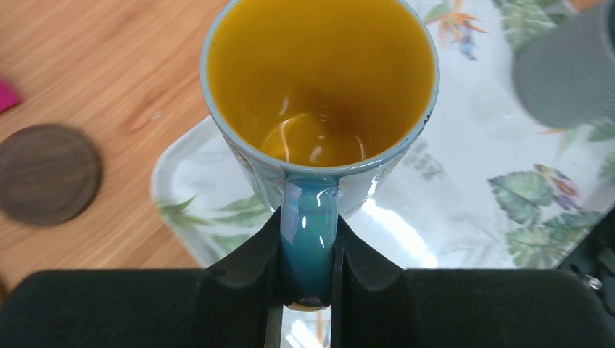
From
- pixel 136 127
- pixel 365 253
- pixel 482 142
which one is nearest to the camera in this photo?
pixel 365 253

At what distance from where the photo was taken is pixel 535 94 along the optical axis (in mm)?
300

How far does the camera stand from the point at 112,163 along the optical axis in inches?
10.98

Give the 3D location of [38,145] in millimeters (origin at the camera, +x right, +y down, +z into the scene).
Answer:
(-239, -28, 269)

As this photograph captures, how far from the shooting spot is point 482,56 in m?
0.322

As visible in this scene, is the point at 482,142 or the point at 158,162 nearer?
the point at 158,162

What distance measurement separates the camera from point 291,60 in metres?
0.153

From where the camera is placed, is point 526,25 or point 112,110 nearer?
point 112,110

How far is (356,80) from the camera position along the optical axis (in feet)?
0.521

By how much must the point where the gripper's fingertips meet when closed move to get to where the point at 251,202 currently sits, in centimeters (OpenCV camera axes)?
(-5.5, 0.4, 13.2)

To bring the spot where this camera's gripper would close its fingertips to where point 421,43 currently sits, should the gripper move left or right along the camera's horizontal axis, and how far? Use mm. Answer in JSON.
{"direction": "right", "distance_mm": 41}

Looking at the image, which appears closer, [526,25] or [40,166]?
[40,166]

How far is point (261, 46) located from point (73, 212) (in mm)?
239

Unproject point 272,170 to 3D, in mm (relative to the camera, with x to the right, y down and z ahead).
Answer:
(-14, -2, 105)

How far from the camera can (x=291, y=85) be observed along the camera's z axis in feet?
0.554

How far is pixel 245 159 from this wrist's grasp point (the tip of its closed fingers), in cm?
5.1

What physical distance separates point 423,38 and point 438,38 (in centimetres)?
24.1

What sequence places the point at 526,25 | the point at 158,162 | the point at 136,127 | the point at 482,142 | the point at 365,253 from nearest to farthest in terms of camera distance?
1. the point at 365,253
2. the point at 158,162
3. the point at 136,127
4. the point at 482,142
5. the point at 526,25

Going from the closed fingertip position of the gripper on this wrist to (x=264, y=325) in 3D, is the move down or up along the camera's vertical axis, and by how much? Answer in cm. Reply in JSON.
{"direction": "down", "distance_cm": 1.8}

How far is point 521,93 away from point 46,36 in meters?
0.462

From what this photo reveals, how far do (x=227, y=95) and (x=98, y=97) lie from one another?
9.15 inches

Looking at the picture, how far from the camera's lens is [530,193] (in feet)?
1.011

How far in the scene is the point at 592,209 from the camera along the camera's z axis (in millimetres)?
313

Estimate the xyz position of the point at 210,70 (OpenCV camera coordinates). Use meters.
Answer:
(-0.036, -0.037, 0.109)

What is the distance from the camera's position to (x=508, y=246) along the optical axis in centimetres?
29.9

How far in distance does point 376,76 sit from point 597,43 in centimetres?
22.3

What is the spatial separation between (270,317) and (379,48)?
11.5 centimetres
